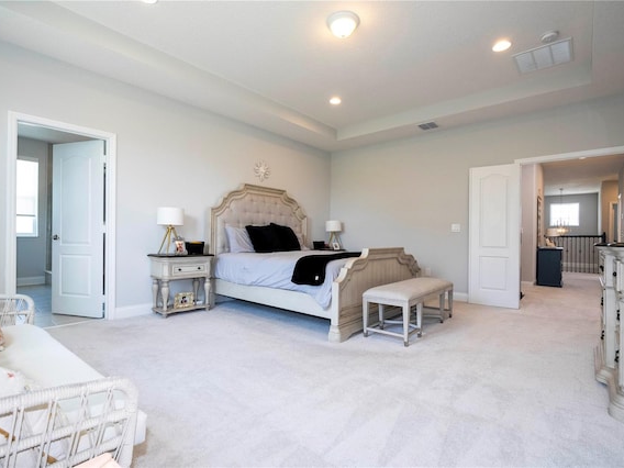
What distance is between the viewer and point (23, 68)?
3.25 meters

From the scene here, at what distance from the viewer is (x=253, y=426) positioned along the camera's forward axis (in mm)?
1765

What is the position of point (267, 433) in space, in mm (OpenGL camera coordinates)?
(-219, -977, -1708)

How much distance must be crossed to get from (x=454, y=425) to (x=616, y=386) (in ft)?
3.36

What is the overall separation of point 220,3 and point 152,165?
7.01 feet

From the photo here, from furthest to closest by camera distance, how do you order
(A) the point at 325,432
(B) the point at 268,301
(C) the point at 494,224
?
(C) the point at 494,224, (B) the point at 268,301, (A) the point at 325,432

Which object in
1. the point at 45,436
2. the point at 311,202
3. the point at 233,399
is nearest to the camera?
the point at 45,436

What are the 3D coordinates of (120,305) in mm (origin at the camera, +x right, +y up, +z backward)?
(-2212, -830, -3991)

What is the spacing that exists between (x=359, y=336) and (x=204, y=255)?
84.5 inches

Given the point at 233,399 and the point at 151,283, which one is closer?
the point at 233,399

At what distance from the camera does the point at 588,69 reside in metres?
3.81

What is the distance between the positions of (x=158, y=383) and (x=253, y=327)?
1.47 m

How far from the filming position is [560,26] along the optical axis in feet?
10.1

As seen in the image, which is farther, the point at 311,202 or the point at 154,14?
the point at 311,202

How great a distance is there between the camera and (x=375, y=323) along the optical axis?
3713mm

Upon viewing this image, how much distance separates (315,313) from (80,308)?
281 centimetres

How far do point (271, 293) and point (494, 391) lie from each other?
7.66ft

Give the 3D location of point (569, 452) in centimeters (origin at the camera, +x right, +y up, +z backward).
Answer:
(117, -99, -161)

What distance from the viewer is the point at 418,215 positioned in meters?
5.77

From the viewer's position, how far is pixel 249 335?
3.38m

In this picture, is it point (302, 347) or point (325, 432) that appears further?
point (302, 347)

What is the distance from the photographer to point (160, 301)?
4.34 m

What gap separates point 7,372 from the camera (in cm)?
98
